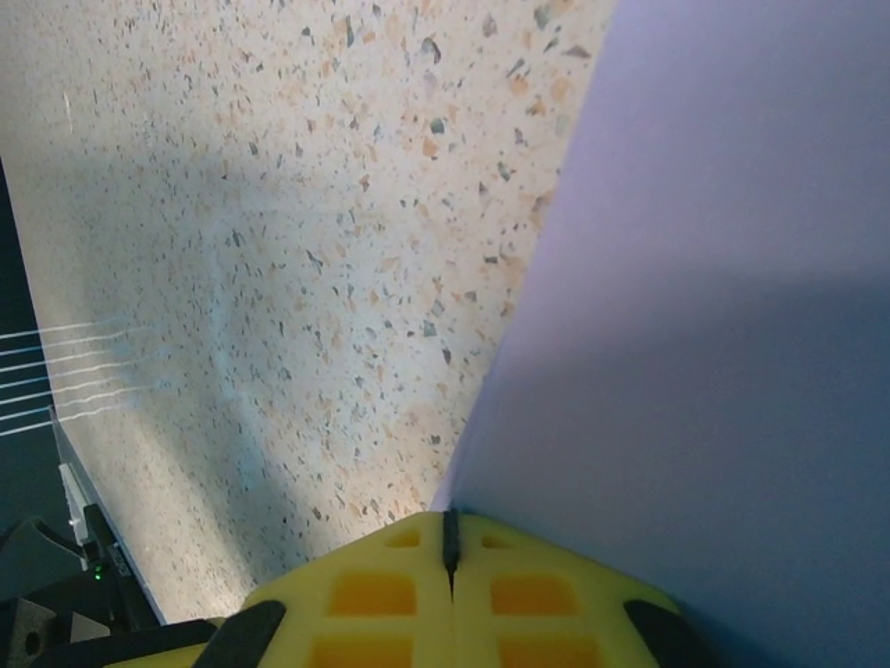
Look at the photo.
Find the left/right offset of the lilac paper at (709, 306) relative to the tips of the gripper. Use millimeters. Right 26 mm
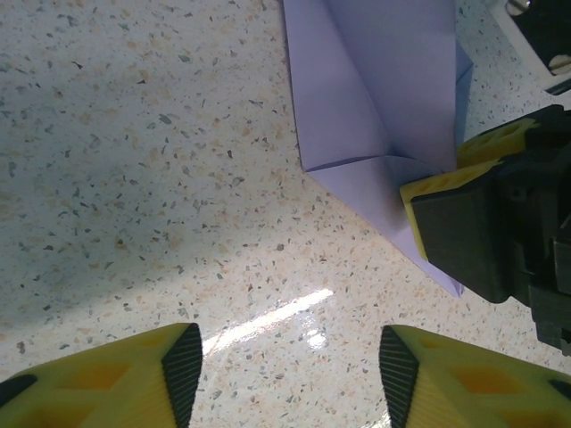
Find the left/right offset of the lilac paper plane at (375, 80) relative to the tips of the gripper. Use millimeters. Right 42 mm
